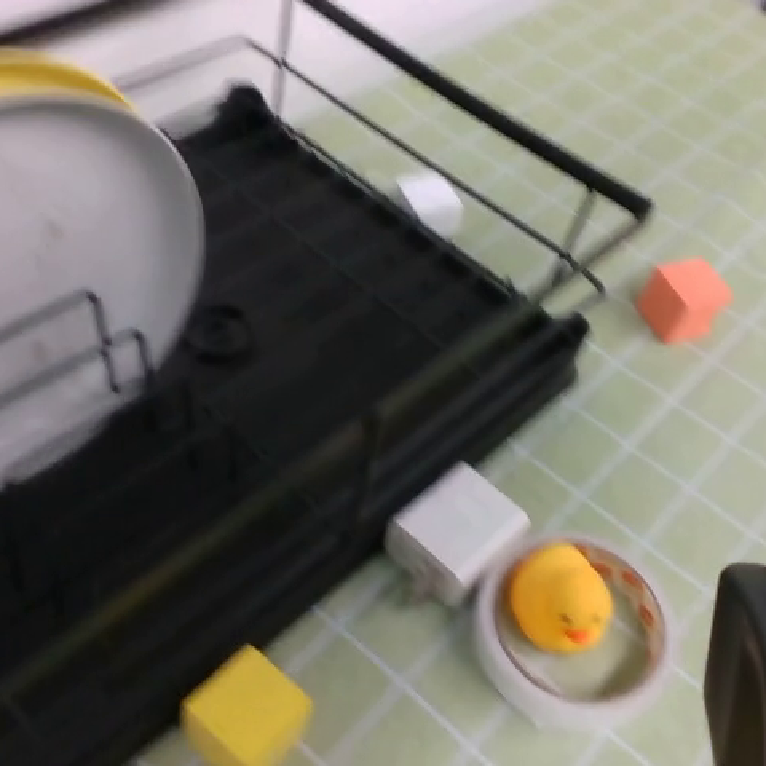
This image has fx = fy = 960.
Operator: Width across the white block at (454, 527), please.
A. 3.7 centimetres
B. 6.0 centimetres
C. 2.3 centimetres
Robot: B
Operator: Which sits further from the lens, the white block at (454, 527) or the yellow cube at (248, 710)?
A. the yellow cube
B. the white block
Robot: B
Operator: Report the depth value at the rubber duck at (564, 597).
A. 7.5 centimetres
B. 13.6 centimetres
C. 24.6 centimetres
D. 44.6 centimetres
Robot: D
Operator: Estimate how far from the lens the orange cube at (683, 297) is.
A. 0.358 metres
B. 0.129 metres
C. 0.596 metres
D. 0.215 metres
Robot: C
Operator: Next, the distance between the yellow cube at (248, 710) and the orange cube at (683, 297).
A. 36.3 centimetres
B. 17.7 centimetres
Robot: A
